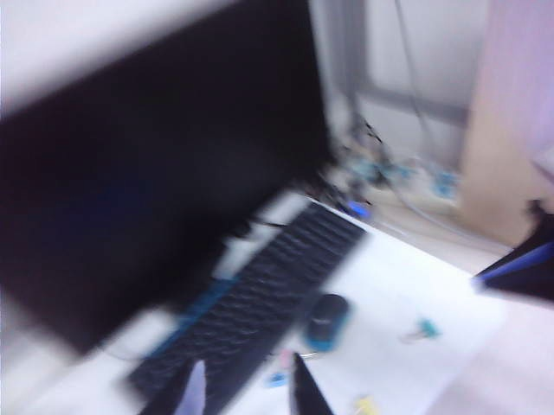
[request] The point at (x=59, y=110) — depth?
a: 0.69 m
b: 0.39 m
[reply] b
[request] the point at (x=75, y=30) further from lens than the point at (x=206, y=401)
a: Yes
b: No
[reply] b
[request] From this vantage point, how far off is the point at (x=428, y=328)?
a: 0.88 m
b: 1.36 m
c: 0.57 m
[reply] c
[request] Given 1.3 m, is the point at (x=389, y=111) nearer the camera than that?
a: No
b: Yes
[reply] b
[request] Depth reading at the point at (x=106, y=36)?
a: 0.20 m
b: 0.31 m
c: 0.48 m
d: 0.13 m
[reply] c
